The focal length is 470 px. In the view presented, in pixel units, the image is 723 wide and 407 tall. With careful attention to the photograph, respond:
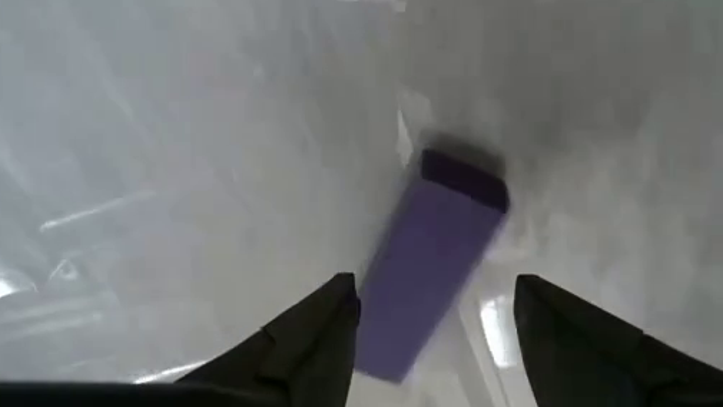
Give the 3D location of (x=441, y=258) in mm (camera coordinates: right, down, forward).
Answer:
(21, 15, 121)

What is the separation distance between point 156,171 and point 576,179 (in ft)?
0.387

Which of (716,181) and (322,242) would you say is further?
(322,242)

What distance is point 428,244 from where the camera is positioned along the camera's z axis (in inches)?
4.67

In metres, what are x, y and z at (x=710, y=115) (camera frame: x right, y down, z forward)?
(0.082, -0.021, 0.103)

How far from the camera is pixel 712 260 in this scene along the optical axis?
122 mm

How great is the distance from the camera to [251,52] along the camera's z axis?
117 mm

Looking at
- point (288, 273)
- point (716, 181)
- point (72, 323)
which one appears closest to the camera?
point (716, 181)

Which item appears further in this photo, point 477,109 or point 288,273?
point 288,273

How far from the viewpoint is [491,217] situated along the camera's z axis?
0.368 feet

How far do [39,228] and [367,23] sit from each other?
131 millimetres

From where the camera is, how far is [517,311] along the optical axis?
10.7 cm

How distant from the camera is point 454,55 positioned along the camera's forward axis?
108 mm

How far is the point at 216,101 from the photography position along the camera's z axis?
12.5 cm

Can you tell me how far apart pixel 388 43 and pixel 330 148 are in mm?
32

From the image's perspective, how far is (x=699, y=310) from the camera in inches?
5.17

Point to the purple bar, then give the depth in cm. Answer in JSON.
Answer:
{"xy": [433, 261], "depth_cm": 12.1}
